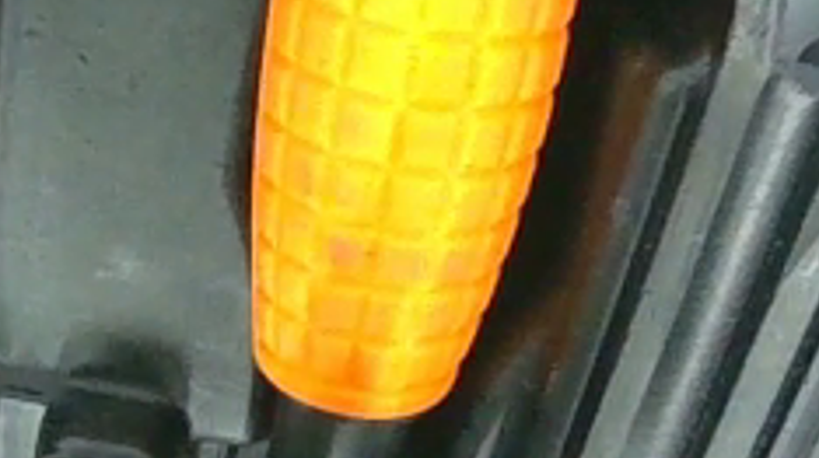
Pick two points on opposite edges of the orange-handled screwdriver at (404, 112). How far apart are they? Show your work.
Real size ~ 2.4 cm
Edge pixels: (260, 86), (539, 137)
Size in the image = sqrt((539 - 260)**2 + (137 - 86)**2) = 284 px
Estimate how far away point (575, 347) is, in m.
0.133
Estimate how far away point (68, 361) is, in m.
0.144
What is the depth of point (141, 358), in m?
0.143
